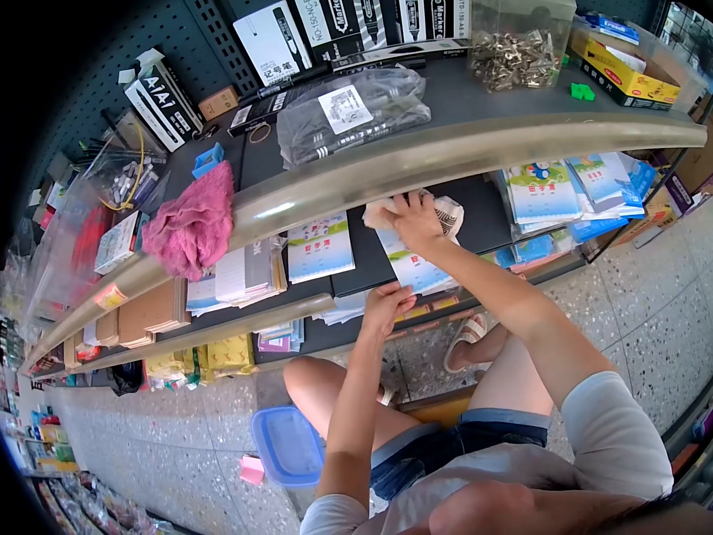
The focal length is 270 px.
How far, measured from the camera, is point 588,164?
0.45m

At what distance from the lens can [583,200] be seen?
0.44 m

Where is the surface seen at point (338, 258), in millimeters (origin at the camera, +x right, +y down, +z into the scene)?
(-37, -18, 561)

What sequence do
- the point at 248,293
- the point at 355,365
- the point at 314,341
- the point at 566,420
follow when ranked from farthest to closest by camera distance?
the point at 314,341 → the point at 248,293 → the point at 355,365 → the point at 566,420

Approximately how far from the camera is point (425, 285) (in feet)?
1.68

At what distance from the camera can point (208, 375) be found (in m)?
0.94

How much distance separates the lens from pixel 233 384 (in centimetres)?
113.0

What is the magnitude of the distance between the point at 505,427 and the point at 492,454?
0.690 ft

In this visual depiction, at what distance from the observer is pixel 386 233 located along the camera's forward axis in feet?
1.84

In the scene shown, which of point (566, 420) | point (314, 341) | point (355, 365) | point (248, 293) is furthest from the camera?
point (314, 341)

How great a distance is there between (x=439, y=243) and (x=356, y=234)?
19.2cm

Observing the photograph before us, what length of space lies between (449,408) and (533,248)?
653 millimetres

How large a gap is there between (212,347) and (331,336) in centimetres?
51.0

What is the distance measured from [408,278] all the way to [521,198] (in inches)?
11.48

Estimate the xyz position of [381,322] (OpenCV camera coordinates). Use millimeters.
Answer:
(41, 92, 457)

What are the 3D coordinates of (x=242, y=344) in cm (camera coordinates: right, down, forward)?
(-44.7, 29.2, 96.6)

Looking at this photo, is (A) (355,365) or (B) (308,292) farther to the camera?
(B) (308,292)

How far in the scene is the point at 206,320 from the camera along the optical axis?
1.982 ft

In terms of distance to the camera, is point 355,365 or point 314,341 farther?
point 314,341

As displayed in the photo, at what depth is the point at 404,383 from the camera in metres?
1.00

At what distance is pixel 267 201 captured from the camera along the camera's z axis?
0.797 ft

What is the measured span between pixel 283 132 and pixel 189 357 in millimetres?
923
